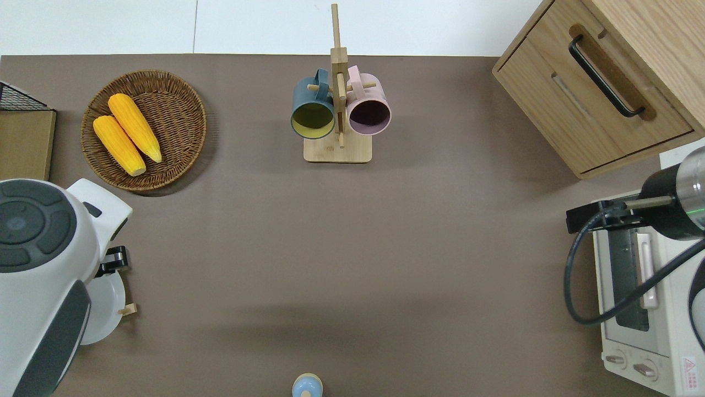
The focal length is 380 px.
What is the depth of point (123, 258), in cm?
50.5
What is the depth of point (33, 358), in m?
0.27
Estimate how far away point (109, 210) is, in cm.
42.3
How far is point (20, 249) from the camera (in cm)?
25.6
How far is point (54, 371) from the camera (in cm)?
28.6
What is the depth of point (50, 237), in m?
0.27
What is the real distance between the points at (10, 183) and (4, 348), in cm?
11.4
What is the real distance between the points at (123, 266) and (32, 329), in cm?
26.5
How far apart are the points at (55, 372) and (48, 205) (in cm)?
12.6
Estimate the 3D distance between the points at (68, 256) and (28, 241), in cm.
2.5
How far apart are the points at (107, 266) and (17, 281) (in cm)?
30.2
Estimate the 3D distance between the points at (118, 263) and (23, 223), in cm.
25.1
